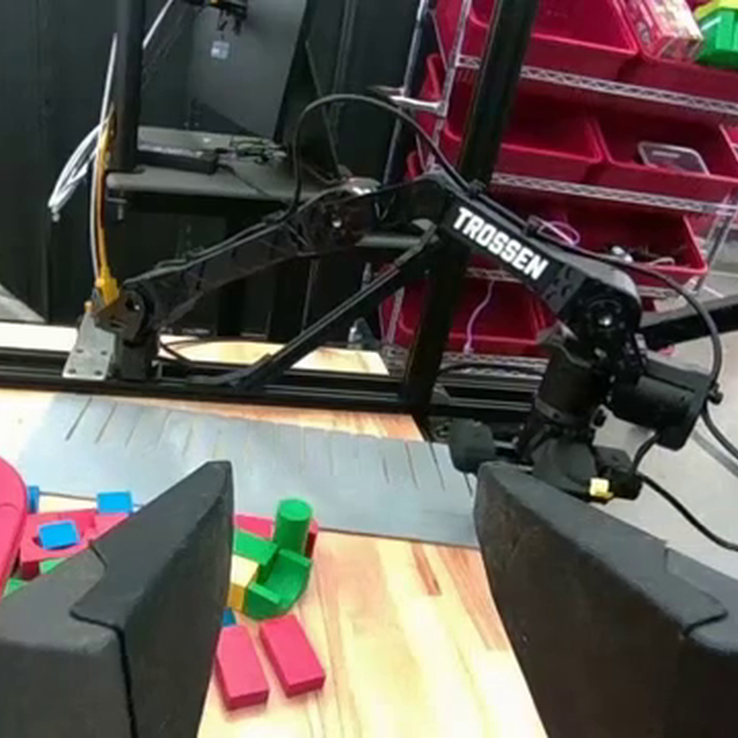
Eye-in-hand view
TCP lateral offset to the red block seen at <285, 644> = left 2 centimeters
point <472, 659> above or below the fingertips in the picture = below
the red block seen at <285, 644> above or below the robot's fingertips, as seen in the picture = below
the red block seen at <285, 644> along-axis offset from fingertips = 31 centimeters
